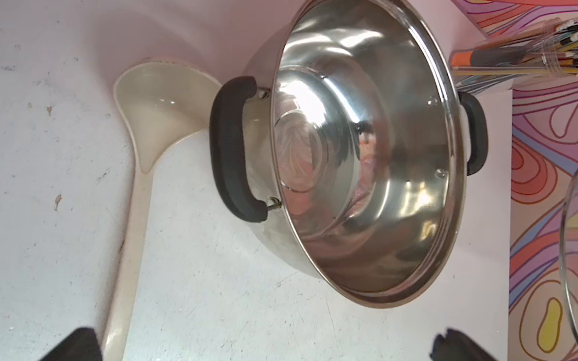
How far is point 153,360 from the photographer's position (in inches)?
11.39

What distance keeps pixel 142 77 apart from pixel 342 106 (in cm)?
24.0

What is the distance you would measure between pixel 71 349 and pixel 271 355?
306 millimetres

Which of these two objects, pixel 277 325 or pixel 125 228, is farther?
pixel 277 325

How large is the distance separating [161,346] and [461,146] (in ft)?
1.133

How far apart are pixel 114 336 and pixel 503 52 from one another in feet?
2.087

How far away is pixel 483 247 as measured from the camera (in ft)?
2.156

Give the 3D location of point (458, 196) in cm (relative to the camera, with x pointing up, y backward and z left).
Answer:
(-1.4, -38.2, -17.6)

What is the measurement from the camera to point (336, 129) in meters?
0.429

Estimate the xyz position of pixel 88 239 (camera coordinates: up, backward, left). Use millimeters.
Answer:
(-41, -259, 152)

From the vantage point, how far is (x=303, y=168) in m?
0.398

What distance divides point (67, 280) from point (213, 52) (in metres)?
0.218

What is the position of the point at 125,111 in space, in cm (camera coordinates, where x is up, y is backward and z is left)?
(5.3, -27.5, 13.4)

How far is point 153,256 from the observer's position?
290mm

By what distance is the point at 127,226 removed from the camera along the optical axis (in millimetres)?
275

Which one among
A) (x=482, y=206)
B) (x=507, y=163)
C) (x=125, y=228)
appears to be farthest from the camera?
(x=507, y=163)

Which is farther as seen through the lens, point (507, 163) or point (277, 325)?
point (507, 163)

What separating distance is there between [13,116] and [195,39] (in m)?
0.159

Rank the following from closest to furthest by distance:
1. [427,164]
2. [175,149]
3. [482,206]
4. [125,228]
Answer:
[125,228] → [175,149] → [427,164] → [482,206]

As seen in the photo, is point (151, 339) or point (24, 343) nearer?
point (24, 343)

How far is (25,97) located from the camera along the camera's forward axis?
0.234 m

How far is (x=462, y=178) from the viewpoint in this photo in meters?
0.384

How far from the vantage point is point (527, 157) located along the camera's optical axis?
32.27 inches
